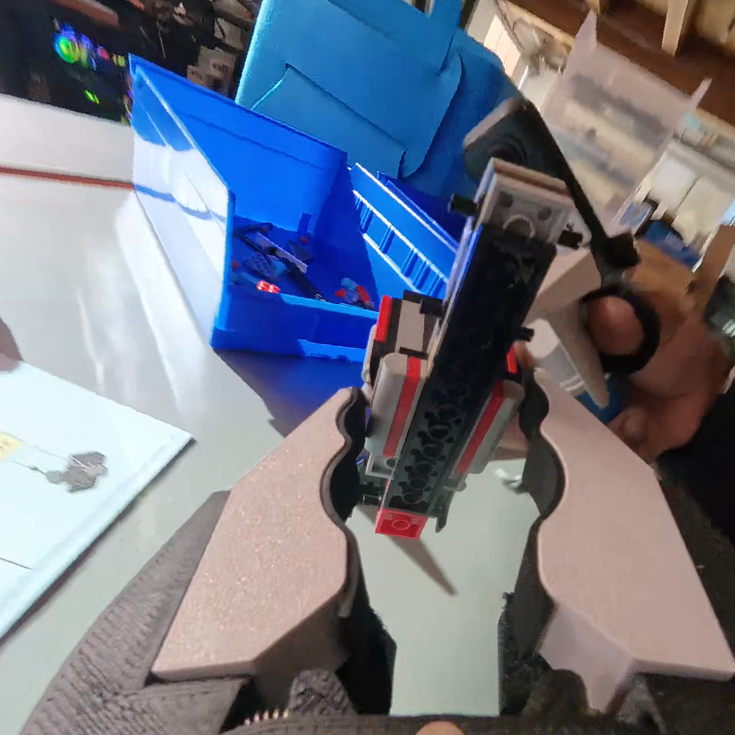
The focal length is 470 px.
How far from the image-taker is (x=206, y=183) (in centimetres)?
32.2

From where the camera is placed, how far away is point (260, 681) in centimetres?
6.1

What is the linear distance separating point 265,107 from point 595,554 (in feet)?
2.46

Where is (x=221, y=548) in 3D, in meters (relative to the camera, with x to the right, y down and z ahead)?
(-0.023, 0.031, 0.080)

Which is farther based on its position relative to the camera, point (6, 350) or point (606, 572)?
point (6, 350)

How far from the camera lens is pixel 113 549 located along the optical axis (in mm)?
193

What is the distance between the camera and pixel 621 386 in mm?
239

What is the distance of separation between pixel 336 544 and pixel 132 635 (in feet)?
0.10

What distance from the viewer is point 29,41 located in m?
2.23

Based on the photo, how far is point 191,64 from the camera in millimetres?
4459

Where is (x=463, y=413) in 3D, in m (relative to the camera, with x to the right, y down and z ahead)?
(0.027, 0.013, 0.123)

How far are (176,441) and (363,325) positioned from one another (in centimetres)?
15.8

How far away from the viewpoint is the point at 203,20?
3447 mm

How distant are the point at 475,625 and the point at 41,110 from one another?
0.65m

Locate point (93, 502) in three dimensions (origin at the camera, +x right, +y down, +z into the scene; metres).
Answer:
(-0.108, 0.058, 0.207)

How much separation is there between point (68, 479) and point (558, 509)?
0.677 feet

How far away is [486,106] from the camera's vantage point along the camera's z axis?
0.61m

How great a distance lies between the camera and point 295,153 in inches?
22.20

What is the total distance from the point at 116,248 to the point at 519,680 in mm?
400
